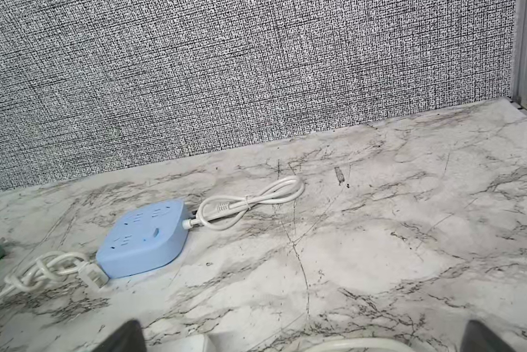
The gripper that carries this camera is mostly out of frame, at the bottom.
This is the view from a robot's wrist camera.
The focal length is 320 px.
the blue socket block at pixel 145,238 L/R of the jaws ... Left
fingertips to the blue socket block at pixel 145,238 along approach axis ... 249 millimetres
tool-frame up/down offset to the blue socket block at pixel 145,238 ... 169 millimetres down
